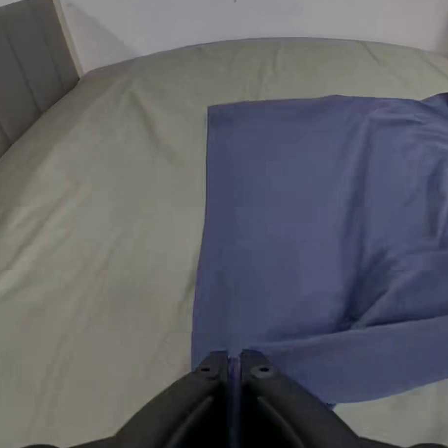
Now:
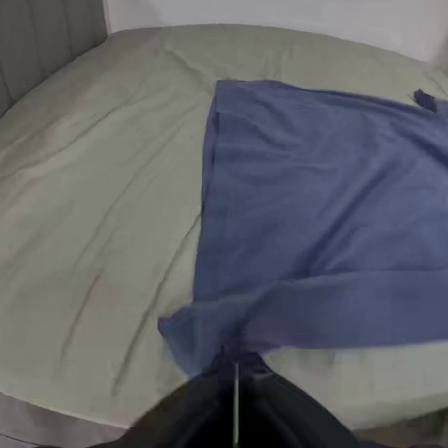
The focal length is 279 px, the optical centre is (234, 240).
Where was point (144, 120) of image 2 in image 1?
[97, 208]
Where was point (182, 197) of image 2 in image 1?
[139, 346]
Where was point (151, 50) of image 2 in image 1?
[117, 93]
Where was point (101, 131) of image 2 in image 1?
[50, 231]
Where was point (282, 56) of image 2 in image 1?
[267, 74]
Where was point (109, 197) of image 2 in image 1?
[56, 344]
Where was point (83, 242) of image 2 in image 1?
[37, 410]
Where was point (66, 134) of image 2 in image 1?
[16, 236]
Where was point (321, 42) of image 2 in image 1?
[310, 47]
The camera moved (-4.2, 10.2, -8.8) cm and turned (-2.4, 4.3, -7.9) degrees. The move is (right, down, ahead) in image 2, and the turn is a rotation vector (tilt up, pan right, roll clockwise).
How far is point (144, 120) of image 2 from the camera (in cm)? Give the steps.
Same point in image 1: (97, 208)
Lens distortion: too large to triangulate
Estimated depth ≈ 36.8 cm
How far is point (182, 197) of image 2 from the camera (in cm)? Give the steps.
Same point in image 1: (139, 346)
Lens distortion: too large to triangulate
Estimated depth ≈ 27.6 cm
